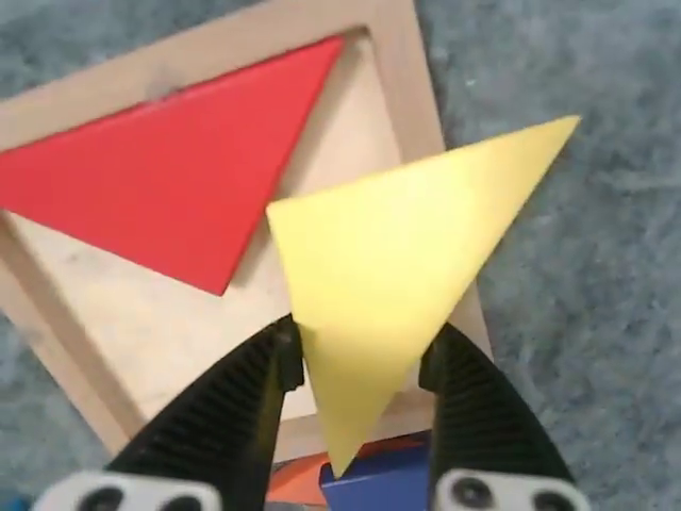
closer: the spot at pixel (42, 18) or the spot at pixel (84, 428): The spot at pixel (42, 18)
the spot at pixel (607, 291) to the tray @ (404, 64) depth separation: 3.4 centimeters
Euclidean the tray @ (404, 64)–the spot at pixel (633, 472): 17.5 centimeters
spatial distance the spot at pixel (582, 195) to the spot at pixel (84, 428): 17.1 centimeters
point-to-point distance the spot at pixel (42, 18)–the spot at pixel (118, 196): 4.3 centimeters
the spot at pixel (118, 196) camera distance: 12.4 centimeters
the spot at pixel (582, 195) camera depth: 13.3 centimeters
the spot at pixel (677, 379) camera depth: 16.4 centimeters
